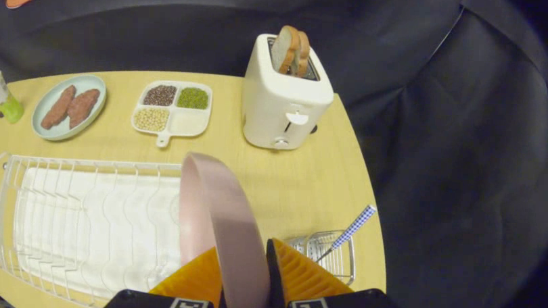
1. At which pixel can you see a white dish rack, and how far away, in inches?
column 84, row 223, 9.4 in
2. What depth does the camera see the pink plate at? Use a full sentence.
Along the camera's viewing axis, the pink plate is 4.0 in out.
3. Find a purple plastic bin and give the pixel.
I can't find the purple plastic bin in this picture.
